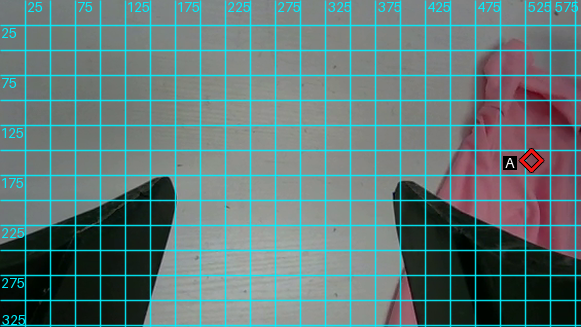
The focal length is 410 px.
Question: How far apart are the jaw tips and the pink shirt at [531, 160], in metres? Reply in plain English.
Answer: Straight-line range from the fingertips to the pink shirt at [531, 160]: 0.381 m.

